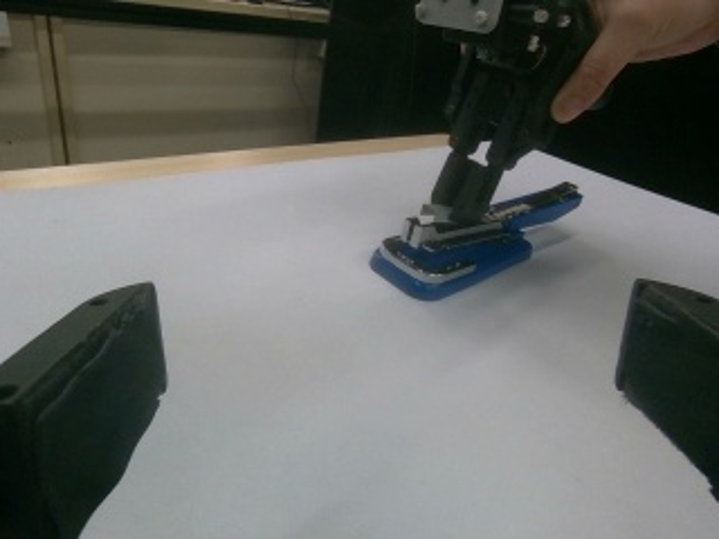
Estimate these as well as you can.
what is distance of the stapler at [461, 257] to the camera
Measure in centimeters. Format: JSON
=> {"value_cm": 33.1}
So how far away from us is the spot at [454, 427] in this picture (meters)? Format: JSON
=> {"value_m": 0.219}
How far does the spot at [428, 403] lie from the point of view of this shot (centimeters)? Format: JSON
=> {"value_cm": 23.0}
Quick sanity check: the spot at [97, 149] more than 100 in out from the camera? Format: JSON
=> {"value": false}
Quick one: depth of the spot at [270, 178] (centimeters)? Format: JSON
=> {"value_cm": 43.2}
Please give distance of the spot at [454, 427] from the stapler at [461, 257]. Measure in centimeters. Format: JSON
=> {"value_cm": 14.0}
